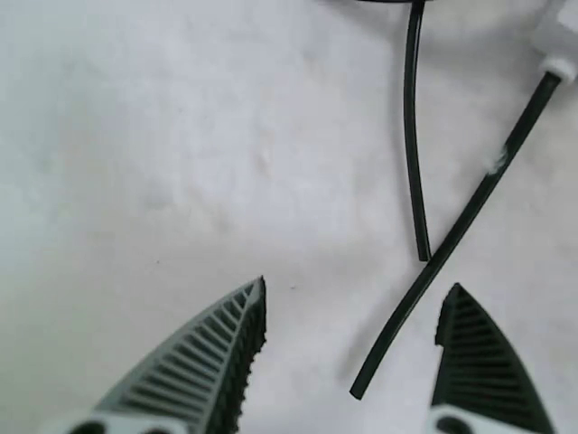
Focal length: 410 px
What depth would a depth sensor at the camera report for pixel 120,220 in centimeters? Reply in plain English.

Somewhere near 15.4 centimetres.

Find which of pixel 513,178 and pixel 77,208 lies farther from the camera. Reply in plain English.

Pixel 77,208 is farther.

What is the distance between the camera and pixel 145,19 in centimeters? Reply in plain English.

14.6 centimetres from the camera.

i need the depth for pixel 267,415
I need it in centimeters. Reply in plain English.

Depth: 15.1 centimetres.

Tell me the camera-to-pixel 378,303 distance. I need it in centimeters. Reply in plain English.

Looks like 14.3 centimetres.

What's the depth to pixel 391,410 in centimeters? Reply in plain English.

I'd say 14.5 centimetres.

